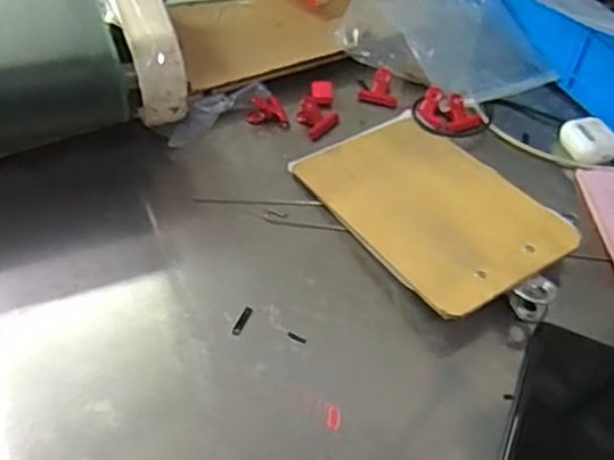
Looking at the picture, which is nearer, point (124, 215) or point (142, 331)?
point (142, 331)

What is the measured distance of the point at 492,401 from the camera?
1.482 feet

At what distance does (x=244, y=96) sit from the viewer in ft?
2.057

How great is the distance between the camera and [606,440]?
426 mm

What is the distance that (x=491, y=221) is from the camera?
1.724 ft

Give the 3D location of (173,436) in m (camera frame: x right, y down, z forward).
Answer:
(-0.085, 0.132, 0.430)

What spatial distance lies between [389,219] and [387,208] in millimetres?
11

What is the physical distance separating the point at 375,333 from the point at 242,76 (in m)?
0.295

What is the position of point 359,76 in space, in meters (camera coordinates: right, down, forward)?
(0.053, -0.156, 0.682)

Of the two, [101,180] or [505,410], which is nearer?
[505,410]

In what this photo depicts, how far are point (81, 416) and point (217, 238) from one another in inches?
6.59

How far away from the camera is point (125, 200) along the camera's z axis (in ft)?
2.000

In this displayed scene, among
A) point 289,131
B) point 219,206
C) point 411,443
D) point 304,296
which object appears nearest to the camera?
point 411,443

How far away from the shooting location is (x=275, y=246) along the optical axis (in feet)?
1.748

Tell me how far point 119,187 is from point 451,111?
12.50 inches

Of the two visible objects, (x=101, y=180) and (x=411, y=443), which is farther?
(x=101, y=180)

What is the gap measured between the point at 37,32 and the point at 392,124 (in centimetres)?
31.2

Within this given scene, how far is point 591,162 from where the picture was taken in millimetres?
606

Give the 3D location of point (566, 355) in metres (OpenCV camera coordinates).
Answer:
(0.183, 0.089, 0.469)

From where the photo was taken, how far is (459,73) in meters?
0.671

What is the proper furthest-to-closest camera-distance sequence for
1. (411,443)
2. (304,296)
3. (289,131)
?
1. (289,131)
2. (304,296)
3. (411,443)

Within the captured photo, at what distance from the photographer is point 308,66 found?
668 millimetres

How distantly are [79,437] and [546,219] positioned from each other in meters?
0.376
